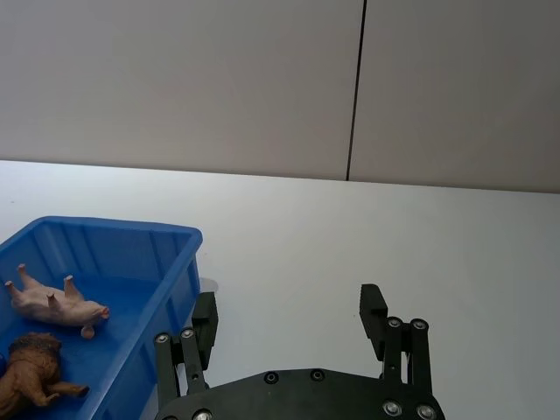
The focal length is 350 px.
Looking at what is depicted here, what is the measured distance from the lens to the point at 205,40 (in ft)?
1.627

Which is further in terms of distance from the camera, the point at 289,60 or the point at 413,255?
the point at 289,60

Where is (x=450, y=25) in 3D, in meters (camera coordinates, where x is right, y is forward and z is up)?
(0.217, 0.432, 0.234)

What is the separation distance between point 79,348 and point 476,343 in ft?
1.148

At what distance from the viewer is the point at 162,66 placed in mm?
525

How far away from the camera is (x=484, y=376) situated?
0.912ft

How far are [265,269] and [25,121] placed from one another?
0.547m

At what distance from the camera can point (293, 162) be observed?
0.571 meters

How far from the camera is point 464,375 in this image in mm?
279

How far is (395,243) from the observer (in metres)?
0.423

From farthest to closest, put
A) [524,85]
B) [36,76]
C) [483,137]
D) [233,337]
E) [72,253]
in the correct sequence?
[36,76], [483,137], [524,85], [72,253], [233,337]

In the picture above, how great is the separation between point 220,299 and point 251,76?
1.088ft

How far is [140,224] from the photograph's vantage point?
1.111 ft

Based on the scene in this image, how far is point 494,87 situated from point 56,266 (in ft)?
1.901

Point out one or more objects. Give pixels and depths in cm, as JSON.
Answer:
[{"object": "pink doll", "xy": [53, 302], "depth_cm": 29.0}, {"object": "brown doll", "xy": [31, 369], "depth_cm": 24.7}]

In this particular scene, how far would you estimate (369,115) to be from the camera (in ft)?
1.673

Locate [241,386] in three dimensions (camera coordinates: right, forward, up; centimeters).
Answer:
(-1.2, 11.2, -5.8)

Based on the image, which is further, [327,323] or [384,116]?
[384,116]
